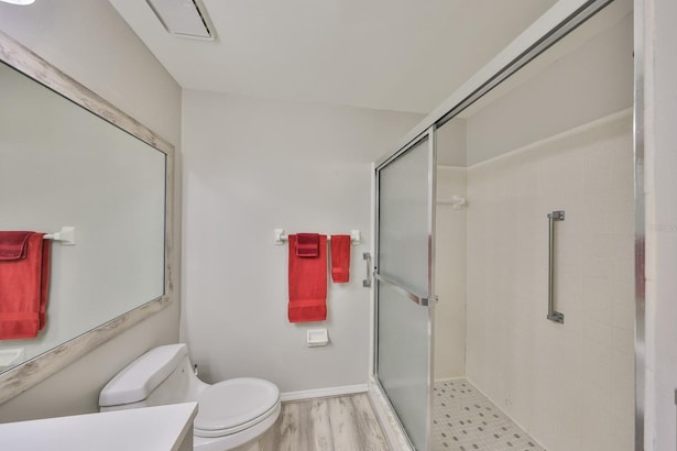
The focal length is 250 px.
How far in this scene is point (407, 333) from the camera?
1.46 metres

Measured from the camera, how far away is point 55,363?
2.70 feet

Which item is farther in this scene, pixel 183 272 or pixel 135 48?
pixel 183 272

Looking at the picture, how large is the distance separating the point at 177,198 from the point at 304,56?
1220mm

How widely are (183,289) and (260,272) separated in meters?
0.52

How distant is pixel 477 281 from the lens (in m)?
2.08

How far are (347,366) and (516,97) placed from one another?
7.60 ft

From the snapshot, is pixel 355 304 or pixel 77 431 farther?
pixel 355 304

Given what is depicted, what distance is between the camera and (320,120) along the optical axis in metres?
1.94

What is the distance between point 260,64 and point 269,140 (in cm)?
49

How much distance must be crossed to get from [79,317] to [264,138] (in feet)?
4.64

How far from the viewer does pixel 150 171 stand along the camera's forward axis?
1427 millimetres

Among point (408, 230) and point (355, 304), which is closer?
point (408, 230)

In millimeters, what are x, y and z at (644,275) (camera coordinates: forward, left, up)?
(469, -558, -92)

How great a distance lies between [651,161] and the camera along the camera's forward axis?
0.47 meters

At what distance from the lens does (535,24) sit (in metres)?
0.67

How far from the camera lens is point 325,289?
6.14ft

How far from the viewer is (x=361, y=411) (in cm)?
178

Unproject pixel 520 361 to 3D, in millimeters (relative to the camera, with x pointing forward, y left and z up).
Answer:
(1675, -1195, -899)

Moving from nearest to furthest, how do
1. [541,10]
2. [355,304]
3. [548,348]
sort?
[541,10] < [548,348] < [355,304]

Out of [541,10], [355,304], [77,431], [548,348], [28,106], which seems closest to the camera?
[77,431]

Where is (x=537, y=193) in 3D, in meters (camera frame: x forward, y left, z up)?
(1.58, -1.23, 0.20)

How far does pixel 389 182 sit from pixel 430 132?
2.07ft
